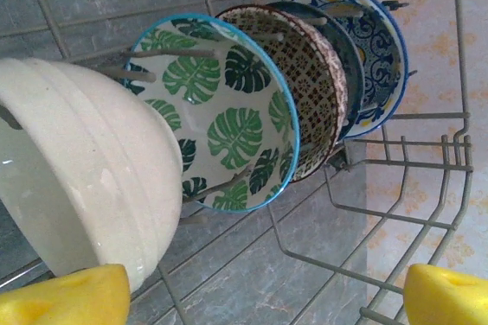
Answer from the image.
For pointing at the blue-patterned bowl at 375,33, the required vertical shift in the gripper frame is up.
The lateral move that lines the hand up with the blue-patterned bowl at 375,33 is 3.5 inches to the right.
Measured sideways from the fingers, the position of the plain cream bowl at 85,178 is 2.3 inches to the left.
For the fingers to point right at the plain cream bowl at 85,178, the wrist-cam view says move up.
